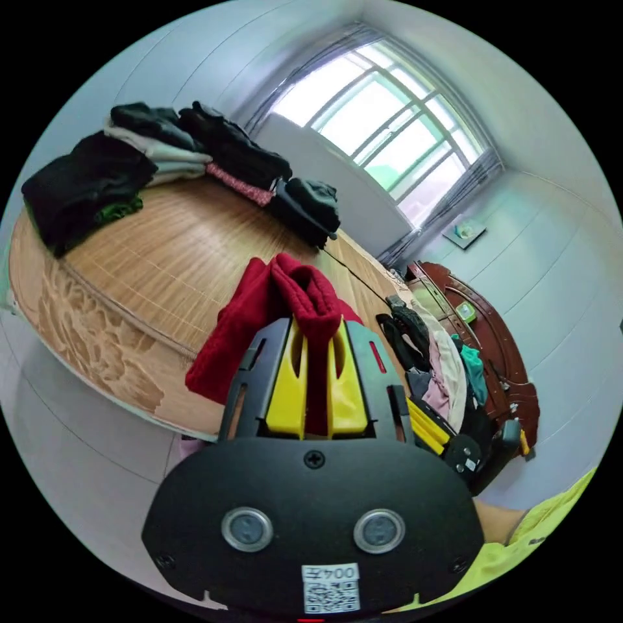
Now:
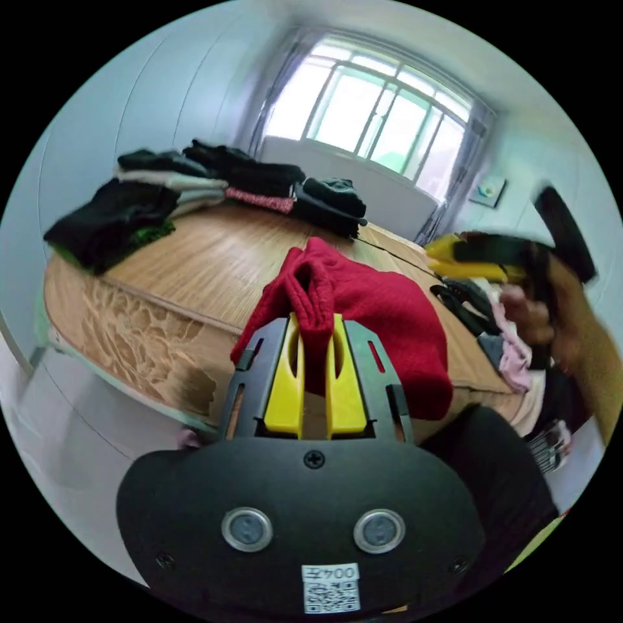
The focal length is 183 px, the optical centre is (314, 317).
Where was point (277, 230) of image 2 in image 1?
[247, 225]
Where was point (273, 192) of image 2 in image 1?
[254, 181]
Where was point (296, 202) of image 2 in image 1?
[274, 197]
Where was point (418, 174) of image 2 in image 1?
[405, 196]
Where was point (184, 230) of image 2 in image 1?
[152, 209]
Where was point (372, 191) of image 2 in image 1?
[353, 200]
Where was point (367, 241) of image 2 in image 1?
[332, 254]
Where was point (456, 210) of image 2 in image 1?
[427, 240]
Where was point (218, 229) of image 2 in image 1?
[187, 214]
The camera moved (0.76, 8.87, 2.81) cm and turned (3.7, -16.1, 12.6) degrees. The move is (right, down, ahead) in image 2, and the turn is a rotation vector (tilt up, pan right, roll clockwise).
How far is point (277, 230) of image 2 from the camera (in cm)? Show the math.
Match in image 1: (247, 225)
Lens distortion: too large to triangulate
Estimated depth ≈ 68.4 cm
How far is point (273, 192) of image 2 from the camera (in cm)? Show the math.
Match in image 1: (254, 181)
Lens distortion: too large to triangulate
Estimated depth ≈ 81.4 cm
